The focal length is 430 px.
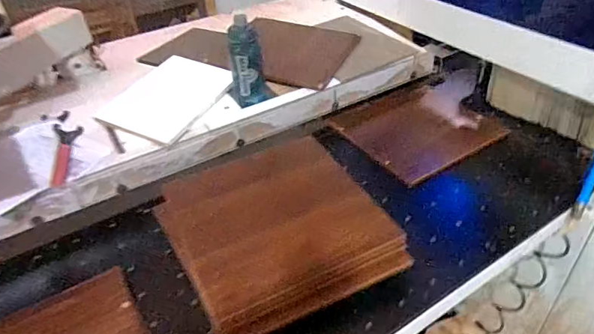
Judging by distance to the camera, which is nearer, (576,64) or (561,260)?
(576,64)

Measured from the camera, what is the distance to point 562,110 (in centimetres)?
113.0

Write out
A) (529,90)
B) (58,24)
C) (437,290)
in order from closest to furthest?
(437,290) < (529,90) < (58,24)

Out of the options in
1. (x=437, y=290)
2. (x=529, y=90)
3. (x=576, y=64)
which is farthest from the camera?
(x=529, y=90)

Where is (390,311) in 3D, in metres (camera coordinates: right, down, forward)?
(0.184, 0.283, 0.854)

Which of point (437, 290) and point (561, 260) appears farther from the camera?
point (561, 260)

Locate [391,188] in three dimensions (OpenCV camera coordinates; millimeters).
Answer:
(234, 53, 1076)

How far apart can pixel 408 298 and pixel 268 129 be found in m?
0.577

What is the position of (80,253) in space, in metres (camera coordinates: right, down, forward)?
(-0.504, 0.202, 1.028)

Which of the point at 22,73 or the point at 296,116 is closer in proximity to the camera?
the point at 296,116

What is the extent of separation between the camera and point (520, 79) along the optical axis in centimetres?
118.5

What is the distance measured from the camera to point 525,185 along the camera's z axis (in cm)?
105.3

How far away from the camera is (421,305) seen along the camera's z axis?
2.803 ft

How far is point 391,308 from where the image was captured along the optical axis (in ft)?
2.811

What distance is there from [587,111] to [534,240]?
15.16 inches

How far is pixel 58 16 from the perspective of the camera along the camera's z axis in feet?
4.594

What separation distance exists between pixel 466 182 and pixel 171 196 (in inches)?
28.63

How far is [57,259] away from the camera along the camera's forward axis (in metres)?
1.016

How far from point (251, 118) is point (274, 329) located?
59.2 cm

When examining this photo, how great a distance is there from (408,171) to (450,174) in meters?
0.106

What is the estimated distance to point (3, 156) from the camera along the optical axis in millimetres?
1203

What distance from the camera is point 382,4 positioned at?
1551 mm

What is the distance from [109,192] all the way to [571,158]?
46.05 inches
